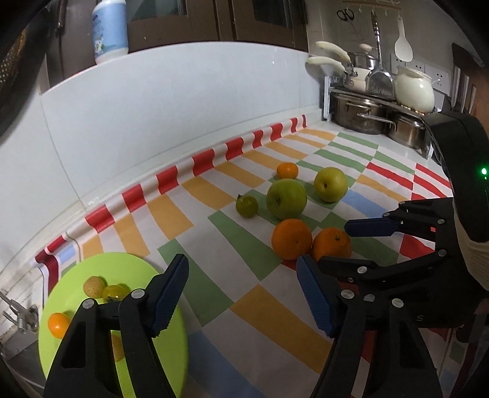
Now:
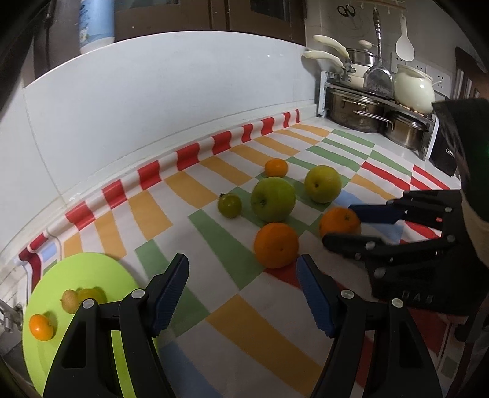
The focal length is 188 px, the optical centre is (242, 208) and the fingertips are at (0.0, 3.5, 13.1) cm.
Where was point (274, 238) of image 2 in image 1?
[290, 233]
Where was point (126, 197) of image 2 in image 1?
[145, 201]
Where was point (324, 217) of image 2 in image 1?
[333, 215]
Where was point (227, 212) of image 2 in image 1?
[244, 212]
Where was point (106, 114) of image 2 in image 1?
[124, 122]
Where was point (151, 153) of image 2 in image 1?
[168, 159]
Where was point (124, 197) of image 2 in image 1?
[143, 200]
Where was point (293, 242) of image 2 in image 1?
[307, 235]
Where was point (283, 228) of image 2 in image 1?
[298, 224]
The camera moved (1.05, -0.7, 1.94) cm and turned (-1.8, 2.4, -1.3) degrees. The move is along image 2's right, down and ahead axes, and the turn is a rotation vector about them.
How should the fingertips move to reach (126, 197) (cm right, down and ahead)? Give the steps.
Same point in image 1: (145, 201)
Lens distortion: too large to triangulate
Depth ~ 26.0 cm
Right of the camera ~ -18.5 cm
Down from the camera ~ -1.6 cm
Offset = (right, down, depth) - fingertips = (-18.5, -1.6, 26.0) - (0.0, 3.5, 13.1) = (-18.5, -5.1, 12.9) cm
Would the fingertips close on that exact spot? no
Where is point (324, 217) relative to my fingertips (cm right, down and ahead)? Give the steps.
Same point in image 1: (333, 215)
Lens distortion: small
Without the rotation = (333, 215) rotated by (1.8, -2.4, 1.3) degrees = (323, 211)
Disparity in y = 211 - 217 = -6 px, too small to triangulate
Depth ~ 15.8 cm
Right of the camera ~ 7.4 cm
Down from the camera ~ 0.9 cm
Offset = (right, down, depth) - fingertips = (7.4, 0.9, 15.8) - (0.0, 3.5, 13.1) = (7.4, -2.6, 2.7) cm
Would the fingertips close on that exact spot? no
